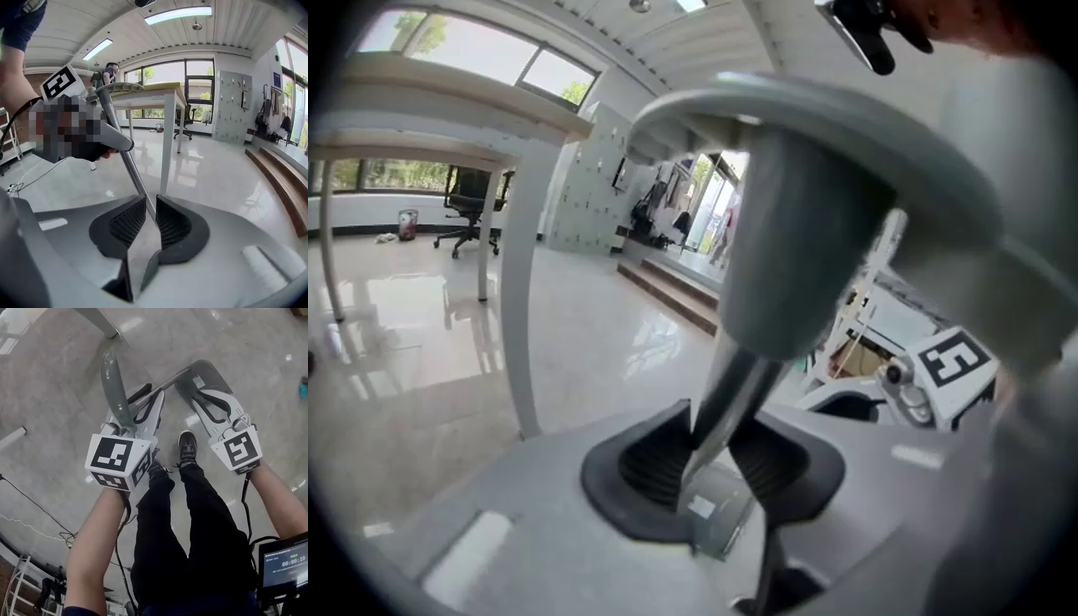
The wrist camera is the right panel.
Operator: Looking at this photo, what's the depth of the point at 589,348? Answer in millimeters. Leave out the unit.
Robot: 863
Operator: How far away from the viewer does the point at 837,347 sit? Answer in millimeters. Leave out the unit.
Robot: 1077
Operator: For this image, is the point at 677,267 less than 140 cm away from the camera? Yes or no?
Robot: No
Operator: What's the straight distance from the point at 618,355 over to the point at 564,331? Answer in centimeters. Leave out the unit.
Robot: 31.6
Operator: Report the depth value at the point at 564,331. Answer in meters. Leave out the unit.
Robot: 0.891
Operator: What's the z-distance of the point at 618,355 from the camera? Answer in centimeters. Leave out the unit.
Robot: 90.9
